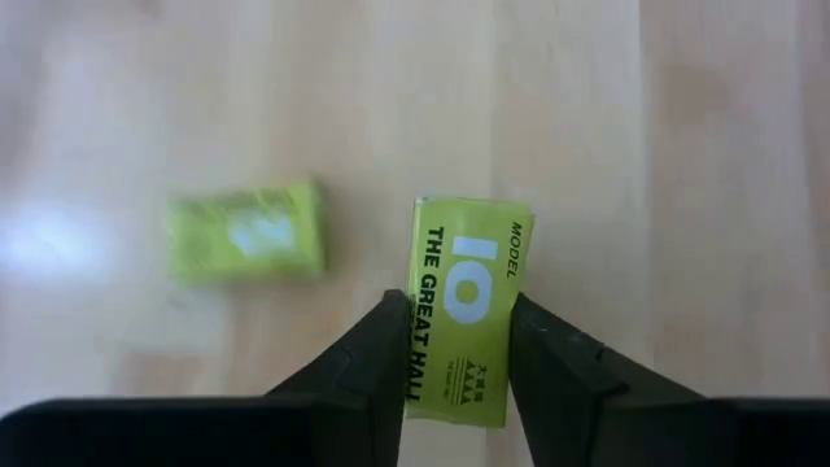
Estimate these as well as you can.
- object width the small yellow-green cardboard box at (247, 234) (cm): 2.6
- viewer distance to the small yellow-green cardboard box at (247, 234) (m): 0.131
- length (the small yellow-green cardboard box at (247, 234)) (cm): 5.0
